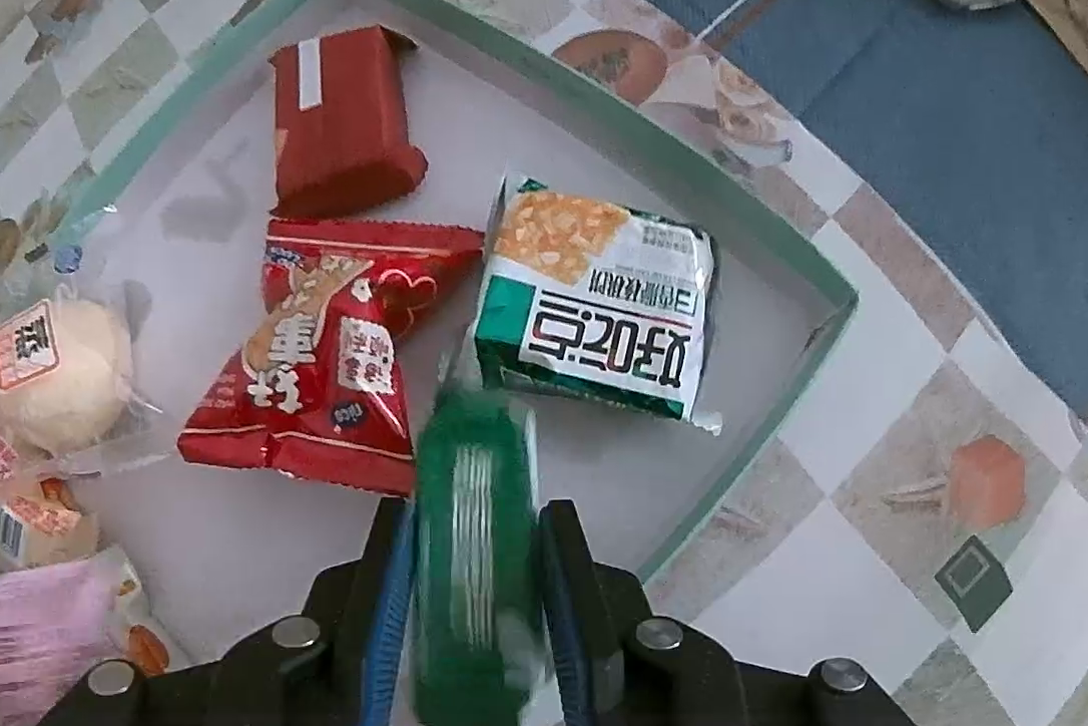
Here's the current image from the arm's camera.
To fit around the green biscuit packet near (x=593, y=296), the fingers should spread 59 mm.
